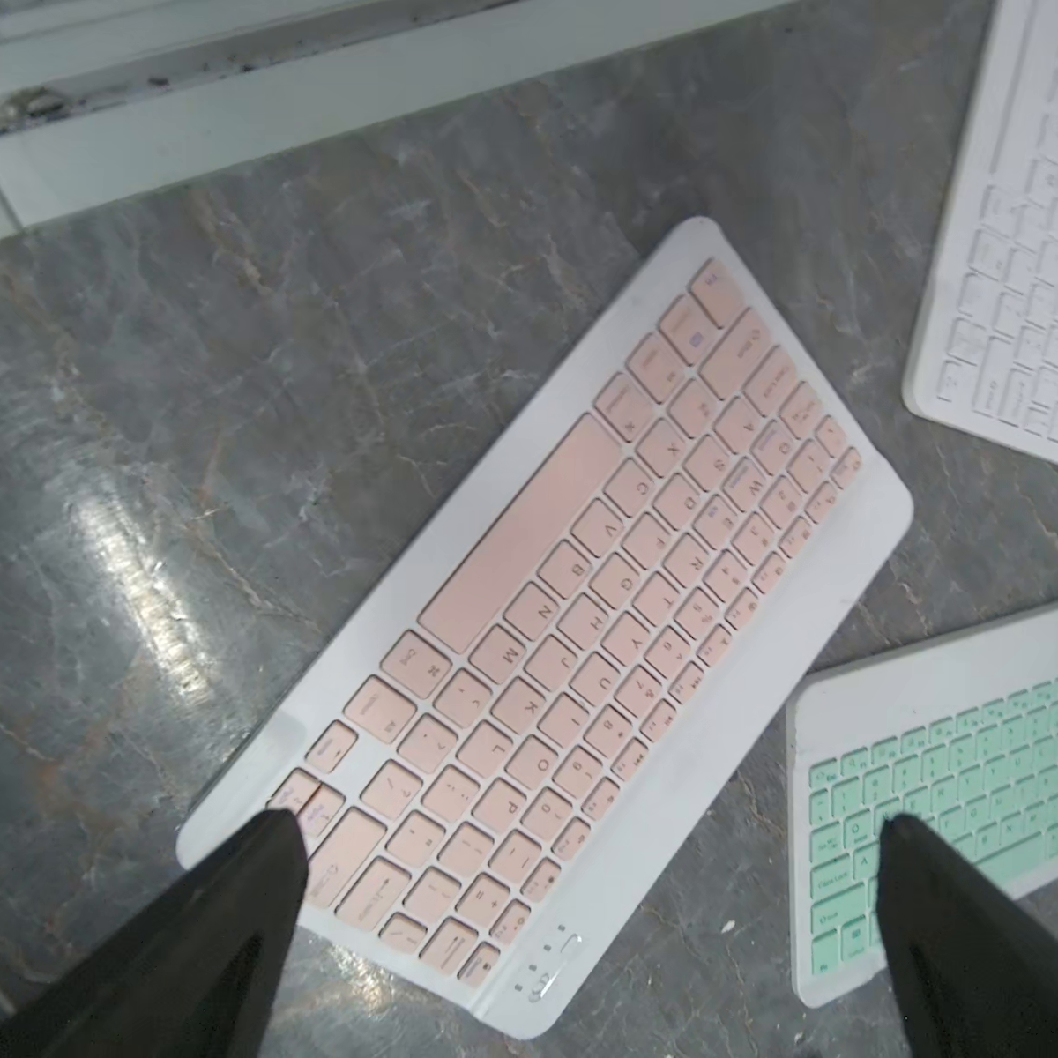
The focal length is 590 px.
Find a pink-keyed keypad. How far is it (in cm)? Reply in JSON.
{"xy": [561, 651], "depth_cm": 19.9}
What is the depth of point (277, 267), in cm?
15.9
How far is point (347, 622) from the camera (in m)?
0.176
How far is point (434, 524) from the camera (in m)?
0.180
